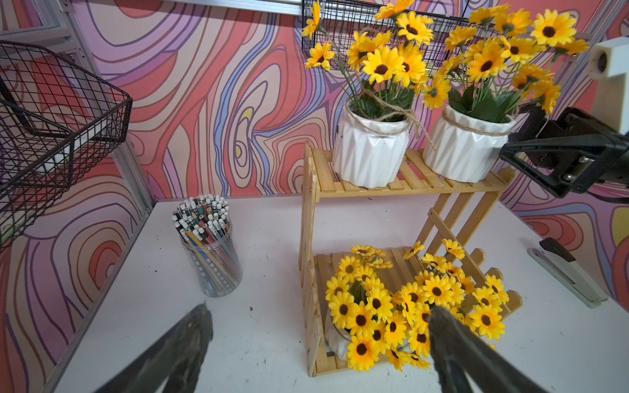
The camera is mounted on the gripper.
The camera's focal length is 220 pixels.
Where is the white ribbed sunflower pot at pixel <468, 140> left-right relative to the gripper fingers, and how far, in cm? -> Roughly 19.5 centimetres to the right.
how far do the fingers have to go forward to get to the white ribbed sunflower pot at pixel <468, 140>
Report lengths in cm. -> Around 21.6 centimetres to go.
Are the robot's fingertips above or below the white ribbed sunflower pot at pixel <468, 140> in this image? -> The robot's fingertips appear below the white ribbed sunflower pot at pixel <468, 140> in the image.
